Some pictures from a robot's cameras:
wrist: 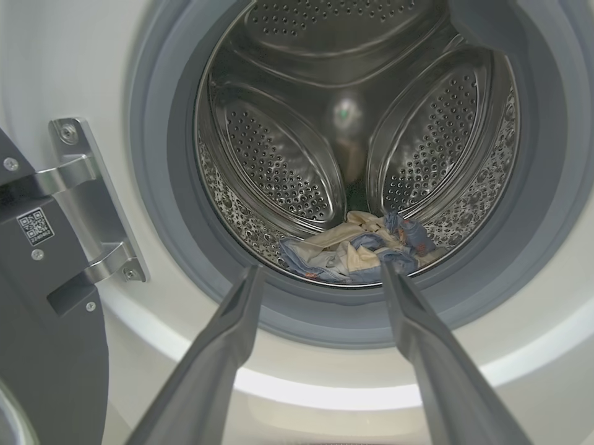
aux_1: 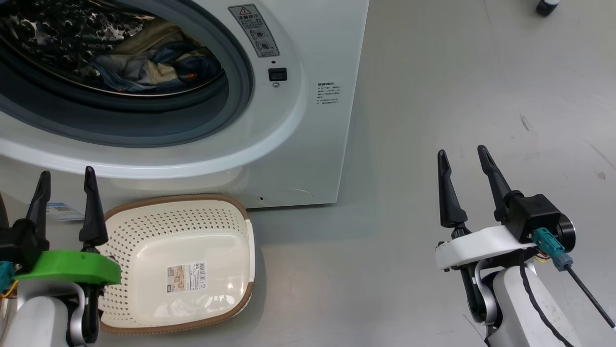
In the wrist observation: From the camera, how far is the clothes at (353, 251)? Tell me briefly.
It's roughly 374mm from the lens.
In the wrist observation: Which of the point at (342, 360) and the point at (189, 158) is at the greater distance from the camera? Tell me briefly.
It would be the point at (342, 360).
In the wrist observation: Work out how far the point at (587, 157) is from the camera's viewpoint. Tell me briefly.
Roughly 183mm from the viewpoint.
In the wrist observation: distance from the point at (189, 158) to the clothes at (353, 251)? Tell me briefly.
~216mm
